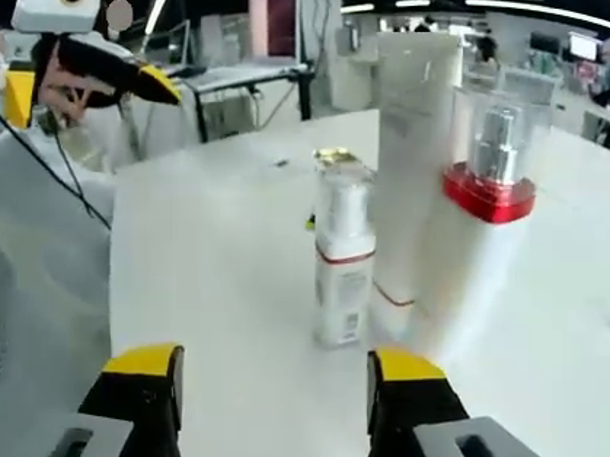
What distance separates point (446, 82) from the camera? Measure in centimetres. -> Around 11.0 cm
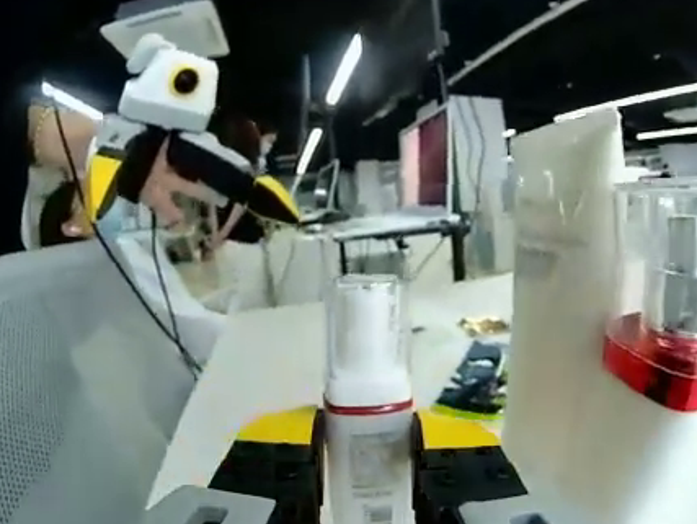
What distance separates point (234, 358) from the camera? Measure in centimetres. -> Around 38.7 cm
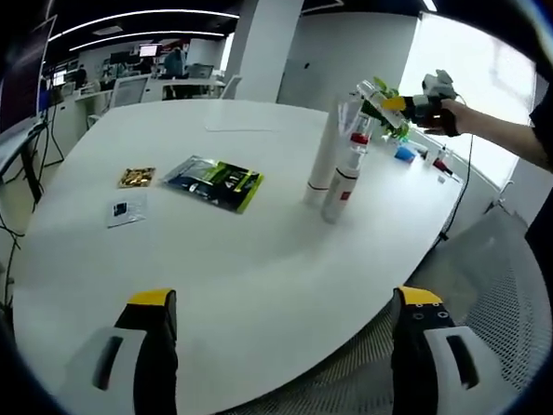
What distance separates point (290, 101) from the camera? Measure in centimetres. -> Around 336.6 cm
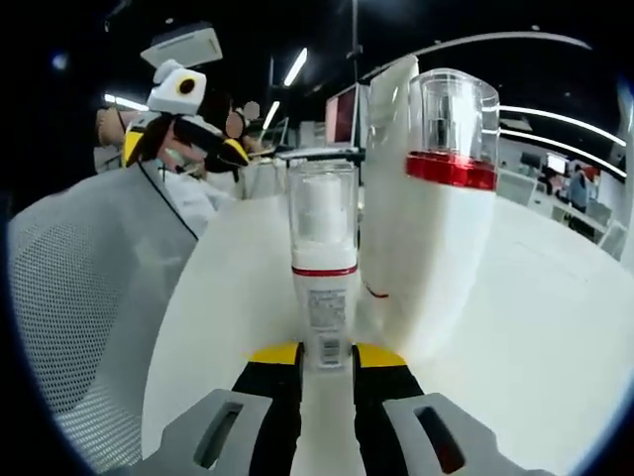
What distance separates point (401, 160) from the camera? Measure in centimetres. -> Around 9.8 cm
